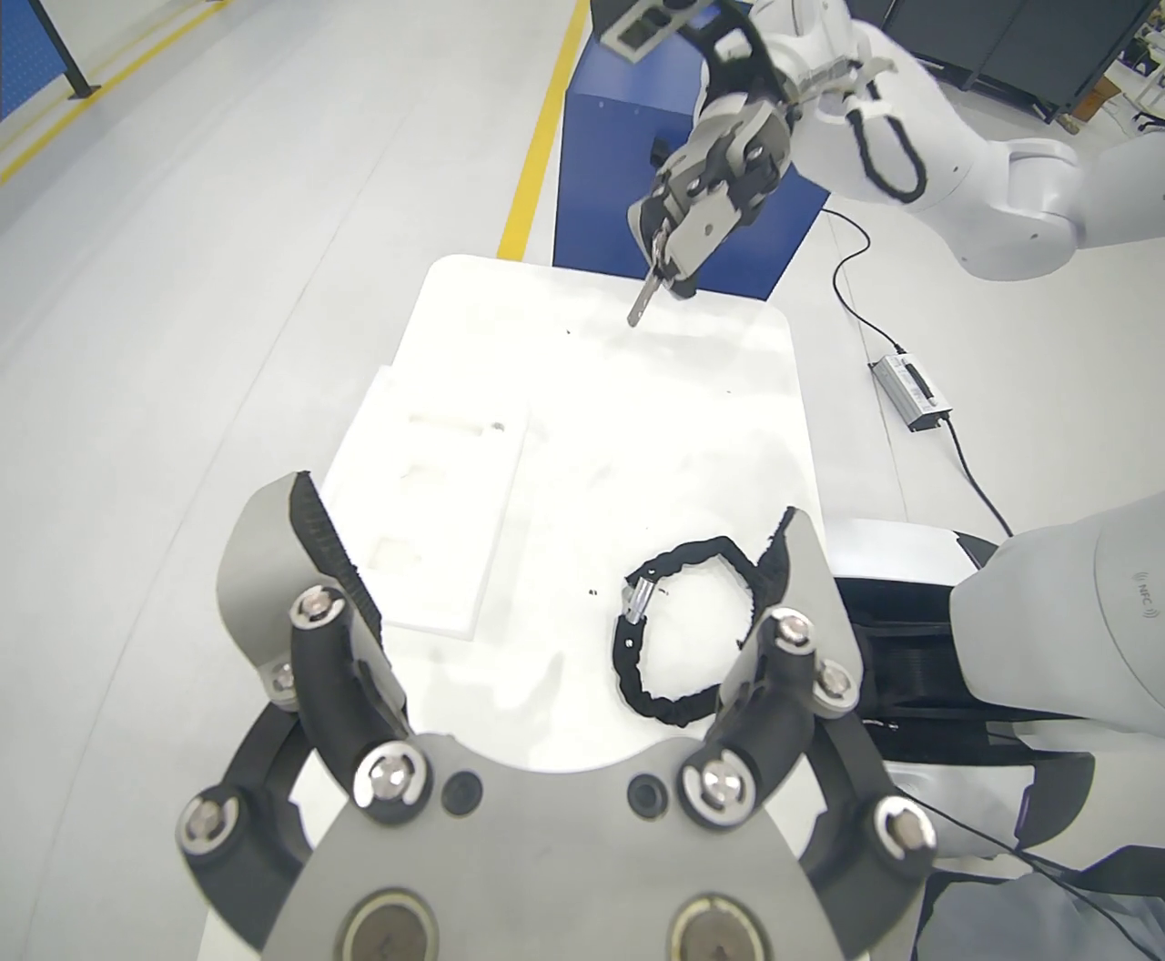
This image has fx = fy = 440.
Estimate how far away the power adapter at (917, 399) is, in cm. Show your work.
Physical span ≈ 28.6 cm
Edges: (887, 355), (935, 426)
Span in pixels = sqrt((935 - 887)^2 + (426 - 355)^2) = 86 px
Depth = focal length * physical span / span in pixels = 440 * 28.6 / 86 = 146.3 cm
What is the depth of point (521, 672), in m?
0.445
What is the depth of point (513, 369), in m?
0.619
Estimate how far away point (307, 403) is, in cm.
127.1
